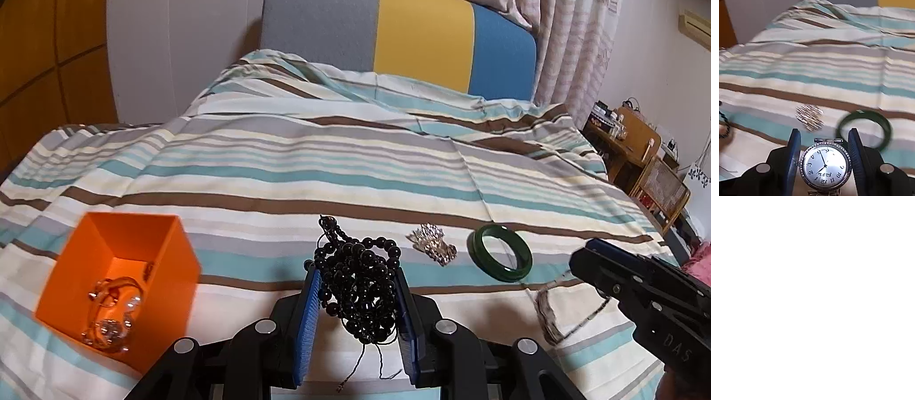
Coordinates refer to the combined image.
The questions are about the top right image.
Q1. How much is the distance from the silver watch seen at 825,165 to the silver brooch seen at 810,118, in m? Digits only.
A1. 0.160

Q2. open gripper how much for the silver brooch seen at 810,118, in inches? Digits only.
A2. 1.4

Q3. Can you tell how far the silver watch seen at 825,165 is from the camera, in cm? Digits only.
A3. 9.9

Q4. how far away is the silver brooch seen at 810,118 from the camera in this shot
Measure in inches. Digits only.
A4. 10.1

